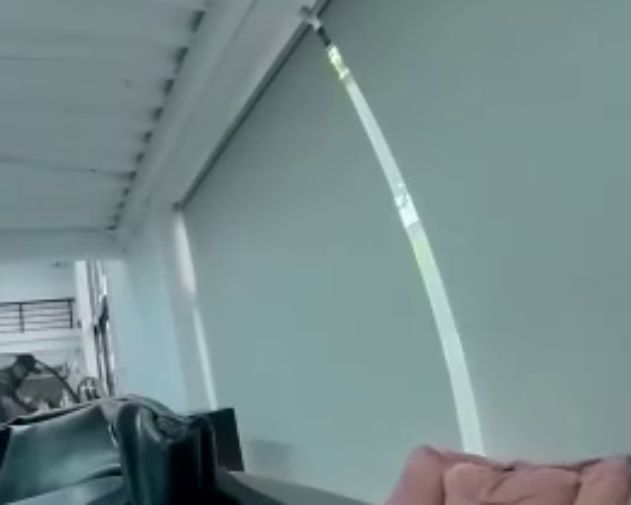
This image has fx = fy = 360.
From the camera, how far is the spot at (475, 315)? 1.11 meters
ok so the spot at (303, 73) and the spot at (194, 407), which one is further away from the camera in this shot the spot at (194, 407)
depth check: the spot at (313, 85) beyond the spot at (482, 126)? yes
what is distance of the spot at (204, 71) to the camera 1.79 meters
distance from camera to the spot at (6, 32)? 1.19 meters
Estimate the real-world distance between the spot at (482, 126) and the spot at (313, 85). 0.79 meters
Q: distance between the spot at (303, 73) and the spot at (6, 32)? 1.42 meters
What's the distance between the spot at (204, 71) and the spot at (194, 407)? 2.07 meters
